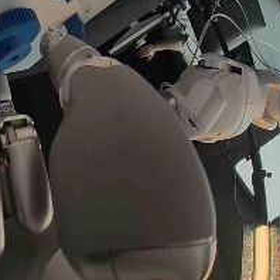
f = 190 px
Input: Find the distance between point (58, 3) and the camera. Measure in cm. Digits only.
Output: 14
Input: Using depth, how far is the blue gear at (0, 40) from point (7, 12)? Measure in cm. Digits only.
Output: 2
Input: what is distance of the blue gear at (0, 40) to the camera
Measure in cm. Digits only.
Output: 10
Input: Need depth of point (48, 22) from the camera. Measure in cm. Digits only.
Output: 16
